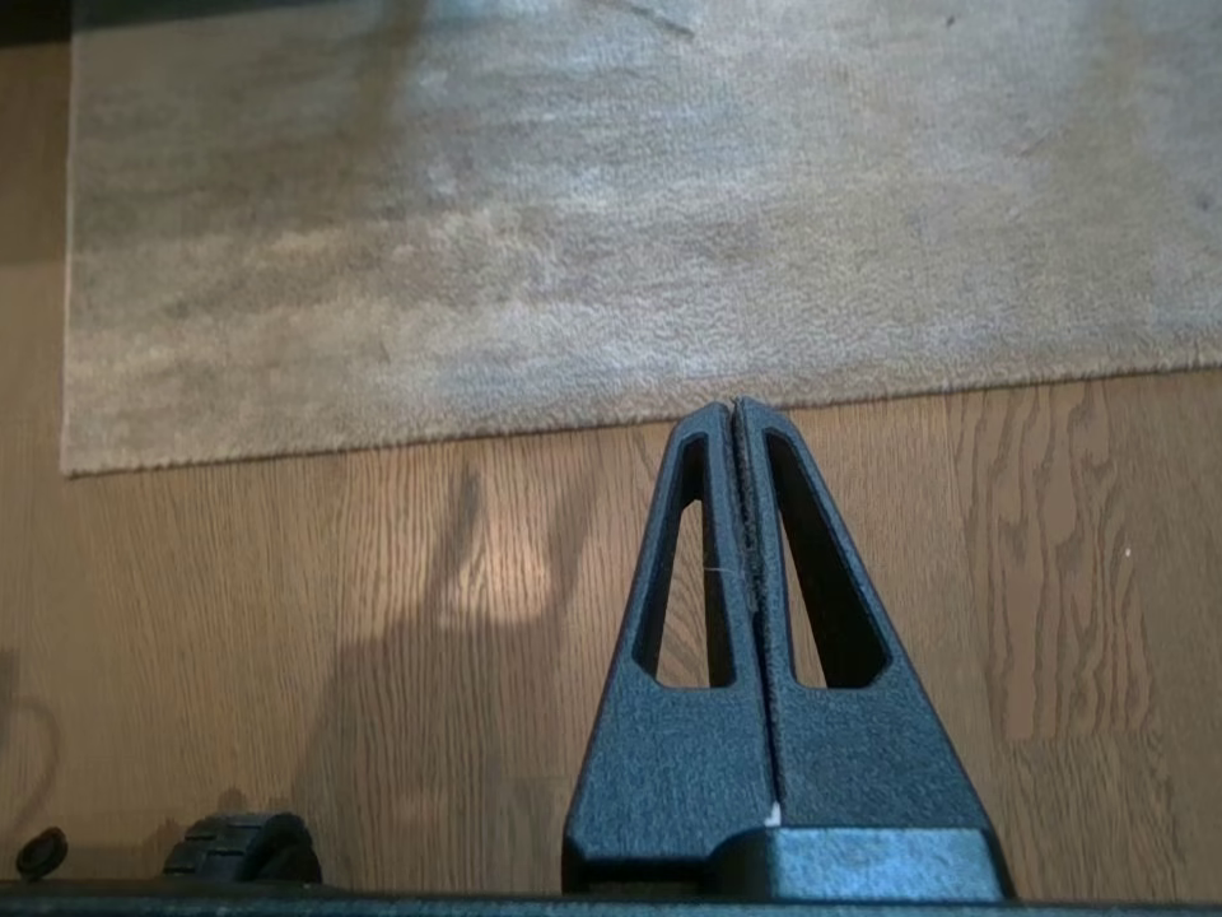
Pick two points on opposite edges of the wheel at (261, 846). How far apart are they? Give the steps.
True size ≈ 9.4 cm
Endpoints: (176, 845), (313, 848)
Size in pixels = √((313 - 176)² + (848 - 845)²) = 137 px
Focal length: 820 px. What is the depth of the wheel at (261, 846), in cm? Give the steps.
Distance = focal length × true size / size in pixels = 820 × 9.4 / 137 = 56.3 cm
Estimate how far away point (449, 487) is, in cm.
66.9
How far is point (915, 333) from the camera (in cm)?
65.9
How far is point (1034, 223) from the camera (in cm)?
66.8
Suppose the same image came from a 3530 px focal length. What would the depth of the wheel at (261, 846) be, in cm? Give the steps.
Distance = focal length × true size / size in pixels = 3530 × 9.4 / 137 = 242.2 cm
